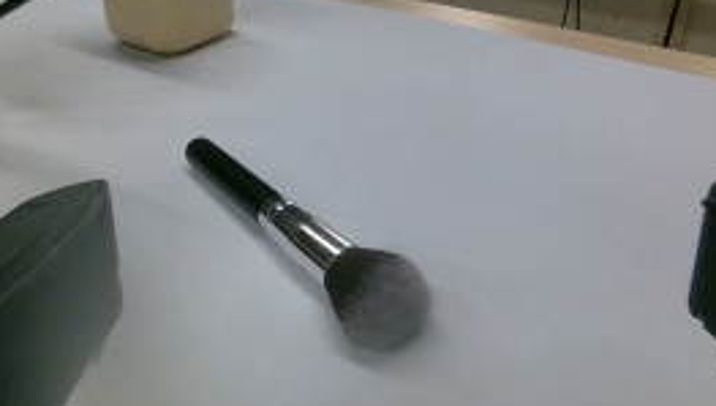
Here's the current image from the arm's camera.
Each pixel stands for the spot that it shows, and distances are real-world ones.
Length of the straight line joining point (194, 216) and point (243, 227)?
Straight line: 2.6 centimeters.
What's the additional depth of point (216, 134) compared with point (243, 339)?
12.3 centimeters.
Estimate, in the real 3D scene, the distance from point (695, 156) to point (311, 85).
Approximately 23.2 centimeters.
